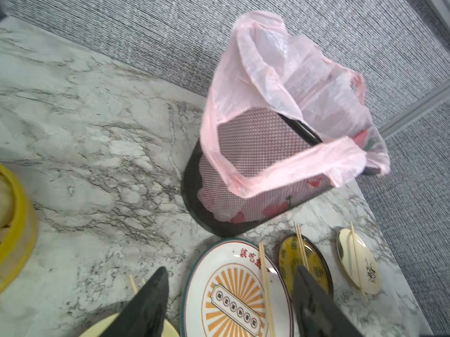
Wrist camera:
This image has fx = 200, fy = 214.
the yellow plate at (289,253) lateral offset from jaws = Right: 13.1 centimeters
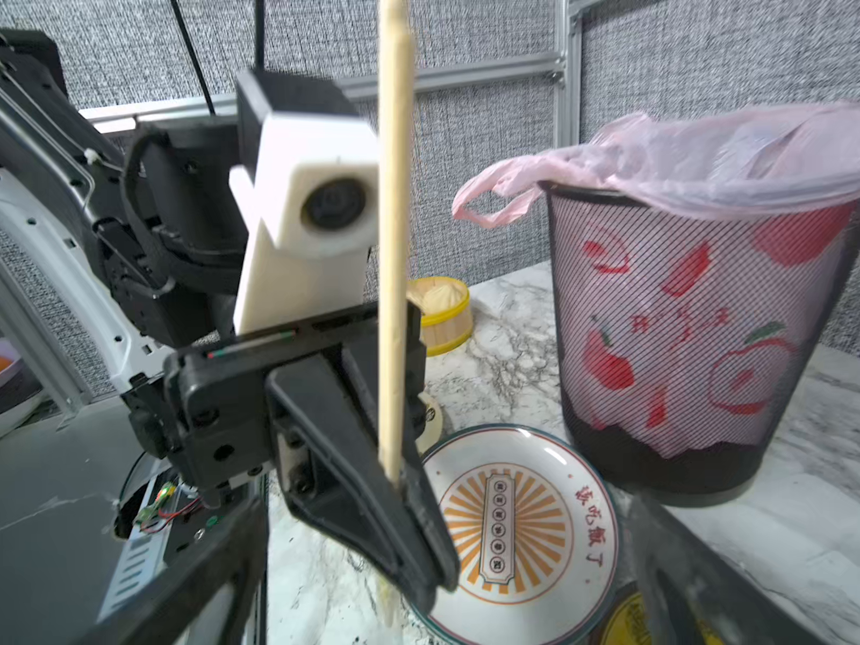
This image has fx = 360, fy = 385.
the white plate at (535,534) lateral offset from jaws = Right: 7.5 centimeters
